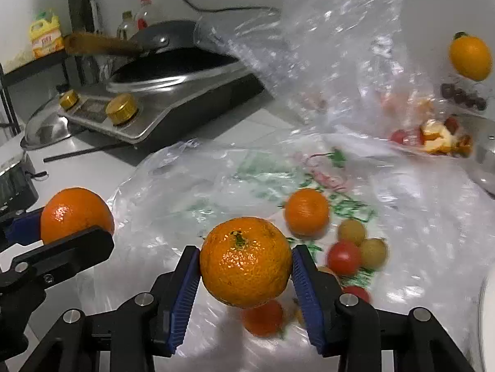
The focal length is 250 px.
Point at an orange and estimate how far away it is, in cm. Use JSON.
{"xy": [245, 260], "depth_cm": 10.0}
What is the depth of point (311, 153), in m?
0.263
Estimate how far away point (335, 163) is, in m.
0.248
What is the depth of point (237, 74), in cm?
37.3
